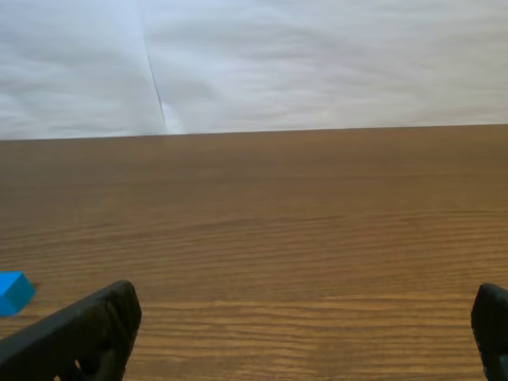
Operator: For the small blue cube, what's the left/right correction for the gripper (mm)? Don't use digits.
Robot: left two hundred sixty-three millimetres
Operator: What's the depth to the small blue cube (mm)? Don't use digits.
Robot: two hundred ninety-eight millimetres
